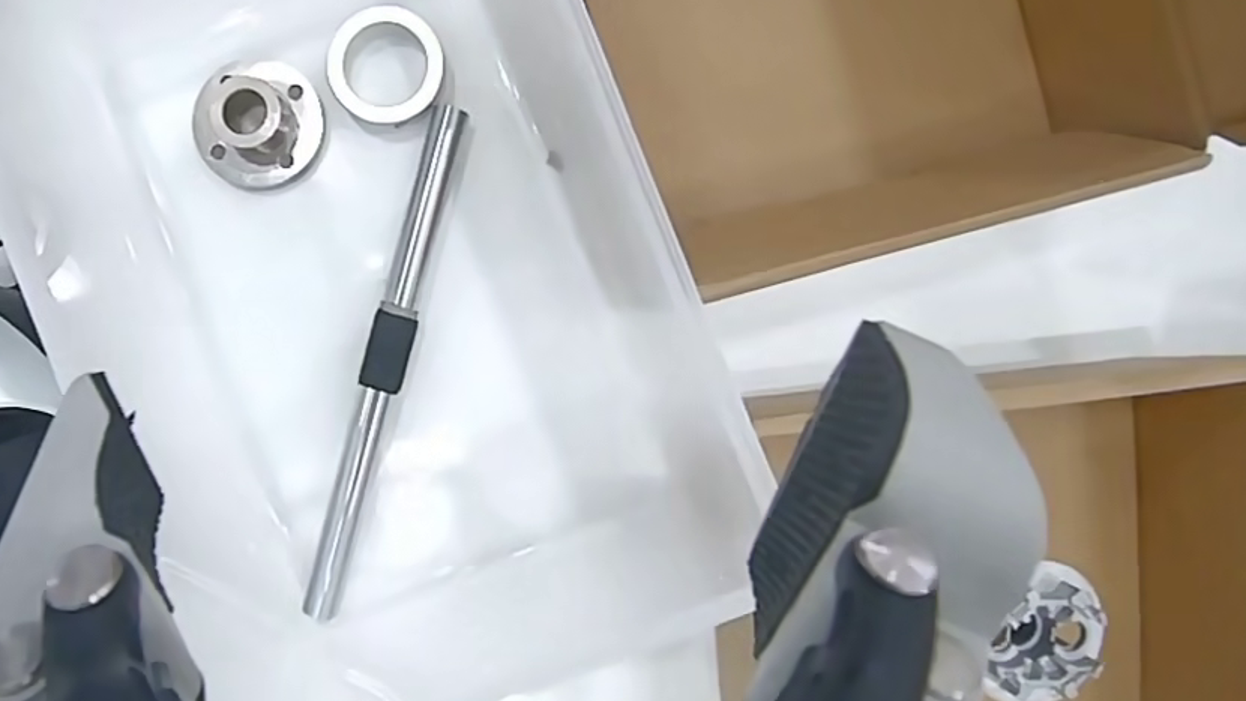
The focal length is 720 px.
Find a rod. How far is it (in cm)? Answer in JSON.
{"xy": [398, 287], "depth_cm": 30.9}
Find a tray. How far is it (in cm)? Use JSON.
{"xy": [619, 152], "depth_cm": 23.4}
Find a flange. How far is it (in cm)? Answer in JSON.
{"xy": [263, 122], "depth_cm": 30.4}
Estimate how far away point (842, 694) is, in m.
0.066
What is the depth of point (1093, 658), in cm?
26.3
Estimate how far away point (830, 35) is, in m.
0.316
